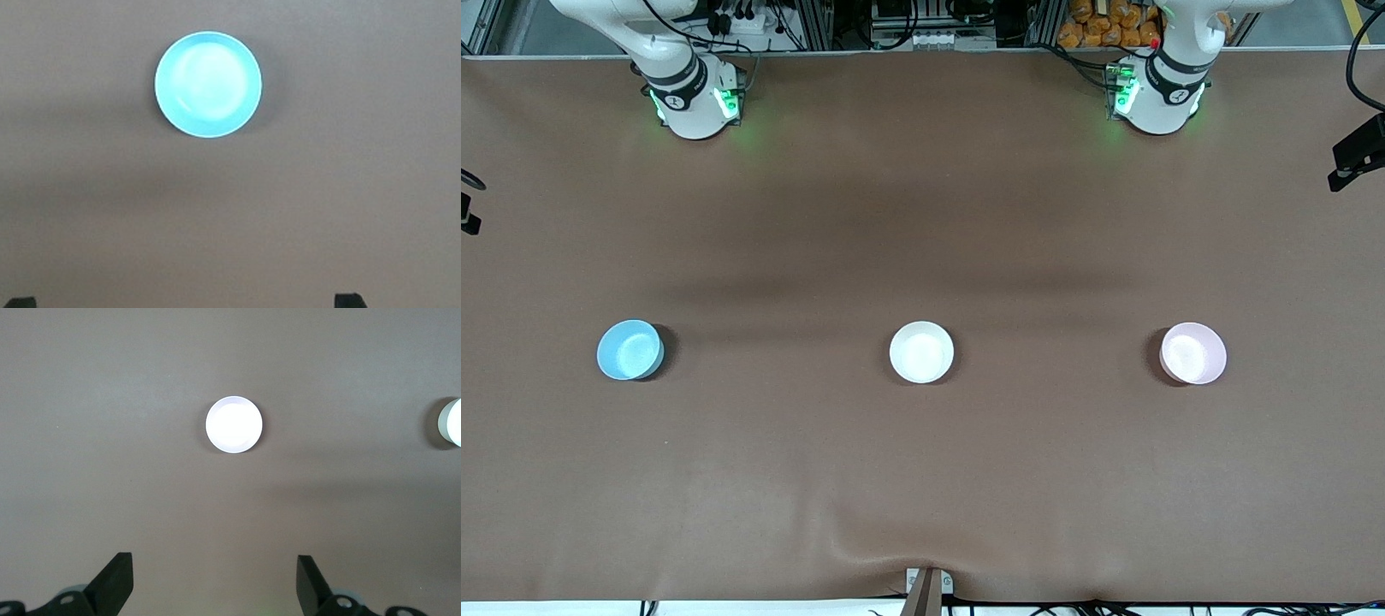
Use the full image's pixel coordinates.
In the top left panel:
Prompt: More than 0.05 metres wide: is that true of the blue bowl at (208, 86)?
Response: Yes.

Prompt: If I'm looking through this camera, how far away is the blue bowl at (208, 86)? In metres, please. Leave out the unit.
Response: 0.609

